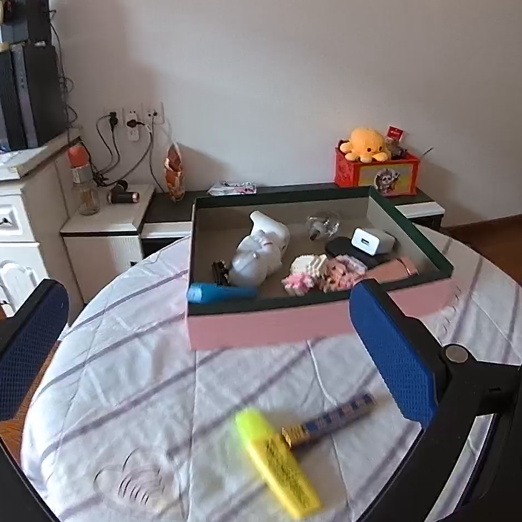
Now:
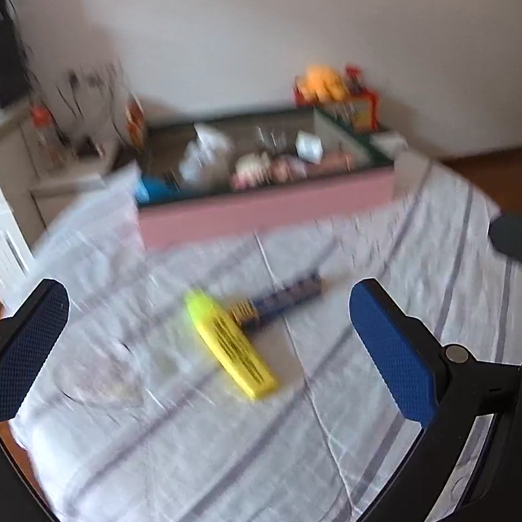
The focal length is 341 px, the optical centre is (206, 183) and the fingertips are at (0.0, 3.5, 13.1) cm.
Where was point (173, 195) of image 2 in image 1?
[226, 295]
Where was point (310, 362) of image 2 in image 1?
[354, 484]
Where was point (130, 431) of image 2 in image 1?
out of view
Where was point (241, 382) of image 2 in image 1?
[287, 504]
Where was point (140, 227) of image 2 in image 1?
[188, 324]
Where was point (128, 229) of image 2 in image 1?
[172, 320]
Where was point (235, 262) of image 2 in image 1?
[286, 373]
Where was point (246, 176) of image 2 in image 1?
[303, 274]
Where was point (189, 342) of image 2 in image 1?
[237, 461]
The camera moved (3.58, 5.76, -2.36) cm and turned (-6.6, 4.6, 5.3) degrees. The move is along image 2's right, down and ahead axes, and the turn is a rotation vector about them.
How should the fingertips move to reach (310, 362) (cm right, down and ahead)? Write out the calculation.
In image 1: (354, 484)
Lens distortion: too large to triangulate
Depth by eye ≈ 20.4 cm
Right of the camera ≈ 7.2 cm
Down from the camera ≈ 12.4 cm
Offset = (right, down, depth) - fingertips = (7.2, 12.4, 20.4) - (0.0, 3.5, 13.1) = (7.2, 8.9, 7.3) cm
Between the fingers? no
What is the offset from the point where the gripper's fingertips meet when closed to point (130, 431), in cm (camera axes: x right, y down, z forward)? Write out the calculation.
In image 1: out of view, so can't triangulate
Depth by eye ≈ 17.0 cm
Right of the camera ≈ -4.8 cm
Down from the camera ≈ 15.7 cm
Offset = (right, down, depth) - fingertips = (-4.8, 15.7, 17.0) - (0.0, 3.5, 13.1) = (-4.8, 12.2, 3.9) cm
Between the fingers? no
